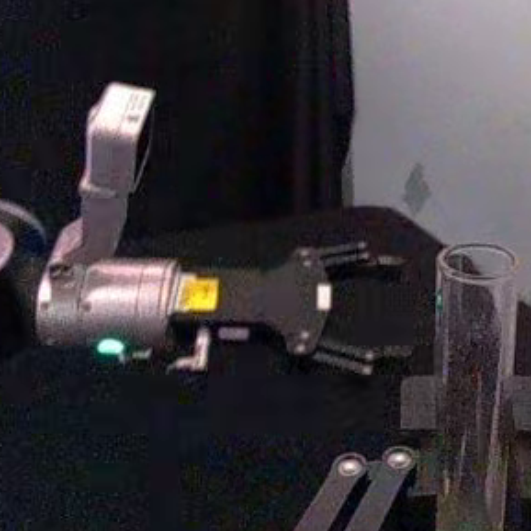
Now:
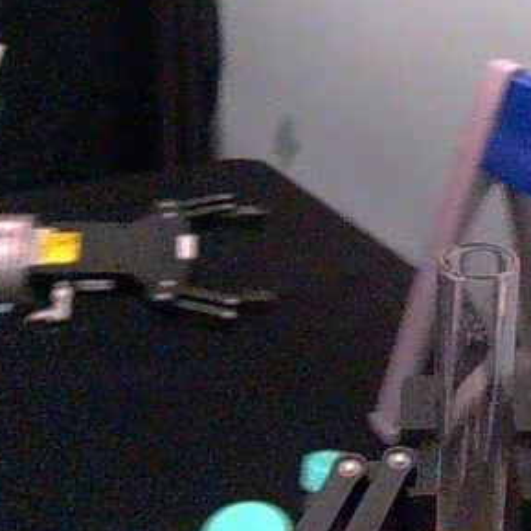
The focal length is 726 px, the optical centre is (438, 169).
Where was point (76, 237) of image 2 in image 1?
[217, 284]
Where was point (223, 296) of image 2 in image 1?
[360, 351]
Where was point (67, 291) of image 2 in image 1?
[207, 339]
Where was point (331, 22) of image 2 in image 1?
[464, 67]
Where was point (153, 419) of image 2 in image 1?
[287, 478]
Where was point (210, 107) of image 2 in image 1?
[341, 154]
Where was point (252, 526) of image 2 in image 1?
out of view
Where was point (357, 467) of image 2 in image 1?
on the gripper
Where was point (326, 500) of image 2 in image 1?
on the gripper
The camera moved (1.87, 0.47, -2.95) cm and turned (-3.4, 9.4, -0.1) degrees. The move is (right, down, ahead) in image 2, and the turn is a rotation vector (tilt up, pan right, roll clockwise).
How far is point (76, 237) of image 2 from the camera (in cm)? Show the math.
In image 1: (217, 284)
Lens distortion: small
Without the rotation = (217, 284) rotated by (3.4, -9.4, 0.1) degrees = (81, 246)
Parallax in y = 246 - 237 = 9 px, too small to triangulate
Estimated depth ≈ 46.3 cm
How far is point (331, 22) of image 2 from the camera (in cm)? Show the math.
In image 1: (464, 67)
Lens distortion: small
Without the rotation = (464, 67) rotated by (3.4, -9.4, 0.1) degrees = (344, 22)
Parallax in x = 344 - 331 = 13 px
Pixels from centre = 344 - 438 = -94 px
Depth = (focal length * move right - pixels from centre * move ahead) / parallax = (726 * 1.87 - (-94) * (-2.95)) / 13 = (1357.62 - 277.3) / 13 = 1080.32 / 13 = 83.1 cm
